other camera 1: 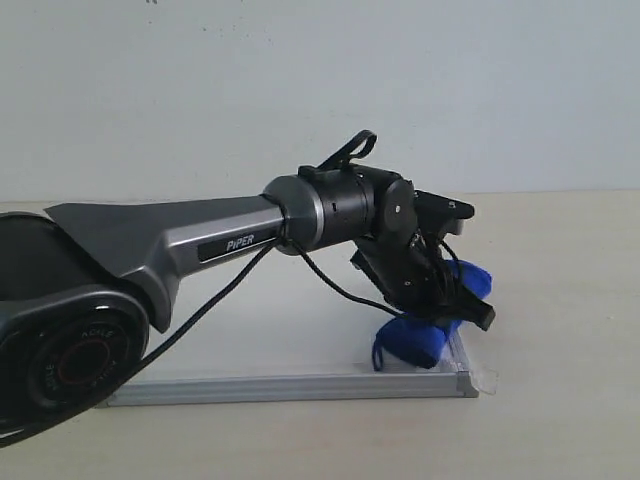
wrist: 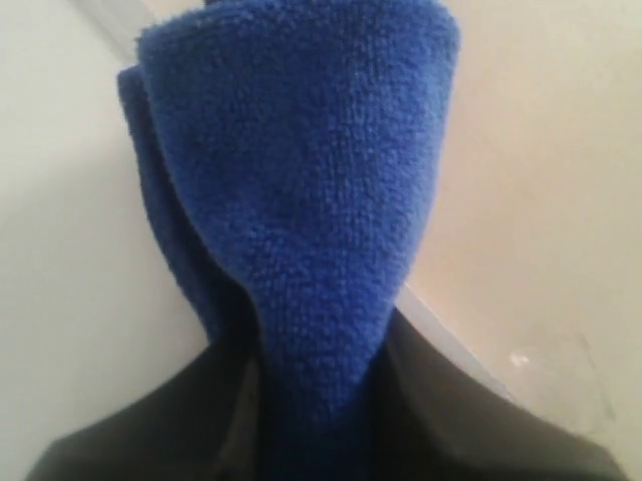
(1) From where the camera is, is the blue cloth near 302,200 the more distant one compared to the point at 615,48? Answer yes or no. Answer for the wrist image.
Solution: No.
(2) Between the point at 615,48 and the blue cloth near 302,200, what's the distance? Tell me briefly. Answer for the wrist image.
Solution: roughly 14.0 centimeters
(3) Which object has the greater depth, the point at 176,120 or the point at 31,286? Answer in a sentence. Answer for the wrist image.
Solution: I'd go with the point at 31,286.
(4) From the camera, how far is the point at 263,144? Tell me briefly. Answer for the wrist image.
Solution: Roughly 8.7 centimeters from the viewpoint.
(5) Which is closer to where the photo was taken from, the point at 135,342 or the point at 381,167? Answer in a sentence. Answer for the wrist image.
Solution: That would be the point at 381,167.
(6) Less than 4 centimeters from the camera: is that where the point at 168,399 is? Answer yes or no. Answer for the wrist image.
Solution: No.
